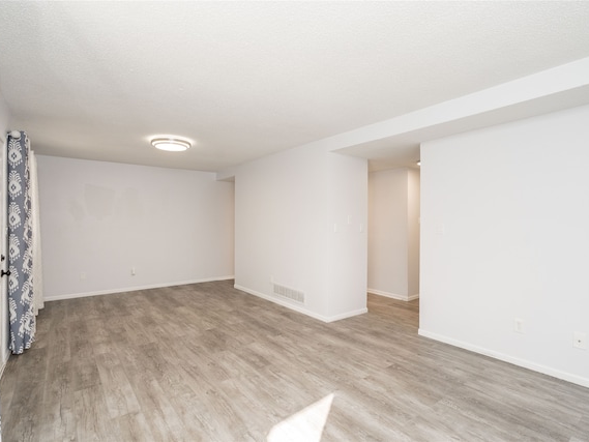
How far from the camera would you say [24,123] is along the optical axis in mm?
3378

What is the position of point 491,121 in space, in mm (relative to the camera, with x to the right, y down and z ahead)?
(1829, -925, 2913)

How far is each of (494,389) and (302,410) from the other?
1.55m

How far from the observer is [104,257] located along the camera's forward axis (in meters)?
5.55

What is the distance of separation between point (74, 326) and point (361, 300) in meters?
3.87

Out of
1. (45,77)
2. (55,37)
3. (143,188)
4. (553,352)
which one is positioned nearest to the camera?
(55,37)

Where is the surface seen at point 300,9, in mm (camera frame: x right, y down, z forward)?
(31, -1098, 1596)

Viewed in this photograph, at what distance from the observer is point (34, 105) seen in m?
2.84

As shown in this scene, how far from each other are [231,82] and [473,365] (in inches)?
129

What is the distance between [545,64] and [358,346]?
114 inches

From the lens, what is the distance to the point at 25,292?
3.06 m

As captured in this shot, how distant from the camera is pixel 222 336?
11.6 feet

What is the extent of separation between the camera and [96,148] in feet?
14.8

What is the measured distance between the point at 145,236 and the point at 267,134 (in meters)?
3.65

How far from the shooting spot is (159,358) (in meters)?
2.96

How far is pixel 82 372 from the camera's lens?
2662 mm

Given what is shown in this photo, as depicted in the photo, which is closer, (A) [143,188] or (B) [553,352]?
(B) [553,352]

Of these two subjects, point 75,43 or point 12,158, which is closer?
point 75,43

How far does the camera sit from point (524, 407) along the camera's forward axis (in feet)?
7.40

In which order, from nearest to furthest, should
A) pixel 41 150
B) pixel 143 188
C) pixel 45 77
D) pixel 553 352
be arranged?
pixel 45 77 → pixel 553 352 → pixel 41 150 → pixel 143 188

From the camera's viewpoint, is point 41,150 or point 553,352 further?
point 41,150

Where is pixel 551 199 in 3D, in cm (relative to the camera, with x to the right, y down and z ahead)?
(223, -19, 274)

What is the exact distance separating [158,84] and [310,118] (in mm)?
1522
